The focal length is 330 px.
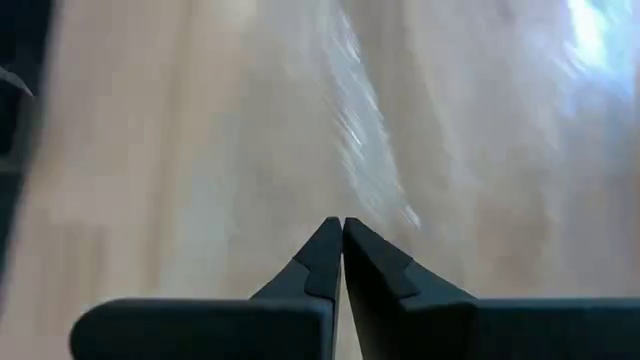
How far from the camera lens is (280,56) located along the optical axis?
16.5cm

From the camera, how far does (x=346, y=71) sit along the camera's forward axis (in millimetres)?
169

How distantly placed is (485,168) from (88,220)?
7.62 inches

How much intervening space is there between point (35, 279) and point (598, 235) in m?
0.275

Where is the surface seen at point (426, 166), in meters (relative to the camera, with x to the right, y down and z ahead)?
(0.054, -0.008, 0.166)

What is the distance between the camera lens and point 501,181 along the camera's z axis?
0.171 meters

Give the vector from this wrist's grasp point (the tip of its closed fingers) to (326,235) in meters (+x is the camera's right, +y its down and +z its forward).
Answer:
(-0.009, -0.004, -0.020)

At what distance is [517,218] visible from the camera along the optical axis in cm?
16.9

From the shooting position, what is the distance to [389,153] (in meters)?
0.165

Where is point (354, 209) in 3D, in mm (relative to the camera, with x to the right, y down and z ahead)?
(16, 14, 158)

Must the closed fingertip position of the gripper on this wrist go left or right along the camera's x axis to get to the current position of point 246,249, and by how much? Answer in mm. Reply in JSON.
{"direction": "left", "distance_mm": 45}

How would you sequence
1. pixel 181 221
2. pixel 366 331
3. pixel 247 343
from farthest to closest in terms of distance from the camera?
pixel 181 221
pixel 366 331
pixel 247 343

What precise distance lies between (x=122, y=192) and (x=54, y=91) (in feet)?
0.188

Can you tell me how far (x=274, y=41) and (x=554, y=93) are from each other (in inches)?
6.33

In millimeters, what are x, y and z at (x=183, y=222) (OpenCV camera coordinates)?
(-62, 19, 147)

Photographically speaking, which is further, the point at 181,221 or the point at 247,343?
the point at 181,221

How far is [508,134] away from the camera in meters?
0.176

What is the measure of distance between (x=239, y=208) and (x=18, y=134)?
10.3cm

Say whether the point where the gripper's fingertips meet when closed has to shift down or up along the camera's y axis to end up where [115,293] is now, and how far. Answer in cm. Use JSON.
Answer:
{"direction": "down", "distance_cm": 3.0}

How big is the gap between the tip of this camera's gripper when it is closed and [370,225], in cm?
5.1

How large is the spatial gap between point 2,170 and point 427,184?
19.4 cm

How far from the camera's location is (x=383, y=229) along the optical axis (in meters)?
0.158

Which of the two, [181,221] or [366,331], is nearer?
[366,331]

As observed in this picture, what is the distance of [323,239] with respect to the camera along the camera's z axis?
3.38 inches

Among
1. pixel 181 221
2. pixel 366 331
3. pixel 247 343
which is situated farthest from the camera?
pixel 181 221

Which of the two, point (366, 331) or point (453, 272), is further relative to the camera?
point (453, 272)

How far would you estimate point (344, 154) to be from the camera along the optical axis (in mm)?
162
